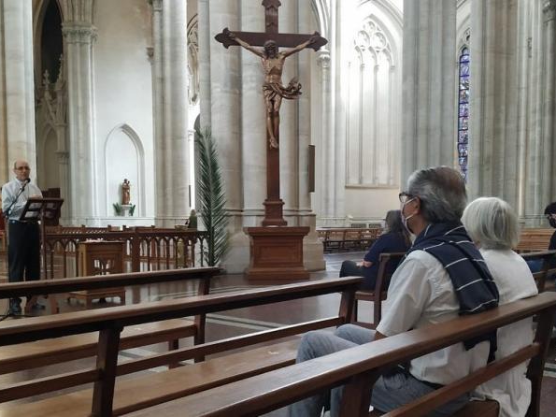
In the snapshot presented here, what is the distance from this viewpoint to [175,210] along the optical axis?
18.1 metres

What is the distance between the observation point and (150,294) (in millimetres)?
8143

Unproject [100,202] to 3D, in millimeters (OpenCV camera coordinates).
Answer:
(-8119, -278, 24389)

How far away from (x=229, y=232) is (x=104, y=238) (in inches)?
99.7

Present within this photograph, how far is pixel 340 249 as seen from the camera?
65.0ft

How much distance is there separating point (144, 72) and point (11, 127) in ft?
31.3

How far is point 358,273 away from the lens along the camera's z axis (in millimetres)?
5541

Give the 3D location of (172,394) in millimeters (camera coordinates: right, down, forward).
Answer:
(-460, 809, 2314)

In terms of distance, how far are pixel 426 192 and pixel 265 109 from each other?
8032 millimetres

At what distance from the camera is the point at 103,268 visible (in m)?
8.01

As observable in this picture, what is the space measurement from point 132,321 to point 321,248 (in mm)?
9545

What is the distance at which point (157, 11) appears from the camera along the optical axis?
1927 cm

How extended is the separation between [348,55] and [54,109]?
1610 centimetres

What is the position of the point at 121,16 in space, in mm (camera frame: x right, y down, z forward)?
(-7364, -9015, 24994)

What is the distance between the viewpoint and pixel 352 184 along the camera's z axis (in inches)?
1205

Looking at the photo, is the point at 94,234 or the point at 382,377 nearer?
the point at 382,377

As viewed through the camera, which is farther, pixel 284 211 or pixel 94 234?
pixel 284 211

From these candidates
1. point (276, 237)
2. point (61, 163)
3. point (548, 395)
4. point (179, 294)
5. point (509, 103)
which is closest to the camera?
point (548, 395)

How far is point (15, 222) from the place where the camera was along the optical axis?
21.2 feet

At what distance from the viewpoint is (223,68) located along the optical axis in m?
10.8

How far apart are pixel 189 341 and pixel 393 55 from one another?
29.7 meters

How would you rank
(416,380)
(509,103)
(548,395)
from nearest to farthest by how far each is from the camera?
1. (416,380)
2. (548,395)
3. (509,103)

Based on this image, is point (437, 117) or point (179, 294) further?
point (437, 117)
